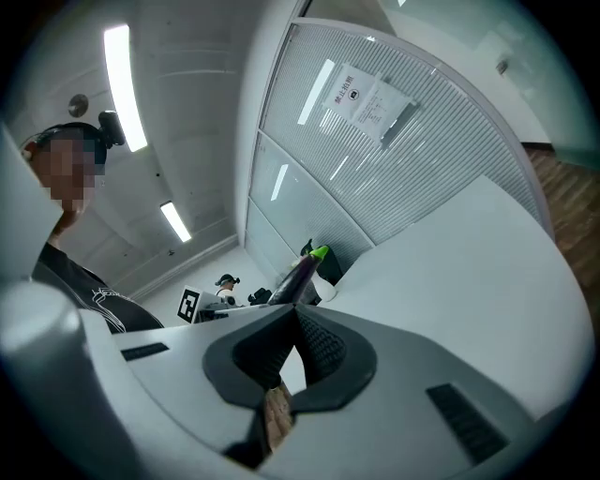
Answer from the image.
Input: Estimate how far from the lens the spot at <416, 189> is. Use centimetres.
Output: Looking through the camera, the spot at <416, 189> is about 67.0 centimetres away.
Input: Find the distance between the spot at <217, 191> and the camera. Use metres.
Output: In this image, the depth of the spot at <217, 191> is roughly 3.366 metres.
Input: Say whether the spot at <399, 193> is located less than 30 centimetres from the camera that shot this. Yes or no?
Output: No
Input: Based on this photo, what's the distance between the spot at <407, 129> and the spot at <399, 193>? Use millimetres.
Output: The spot at <407, 129> and the spot at <399, 193> sit about 379 millimetres from each other.
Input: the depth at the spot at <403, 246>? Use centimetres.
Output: Seen from the camera, the spot at <403, 246> lies at a depth of 64.6 centimetres.
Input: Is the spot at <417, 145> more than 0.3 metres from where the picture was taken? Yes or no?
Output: Yes
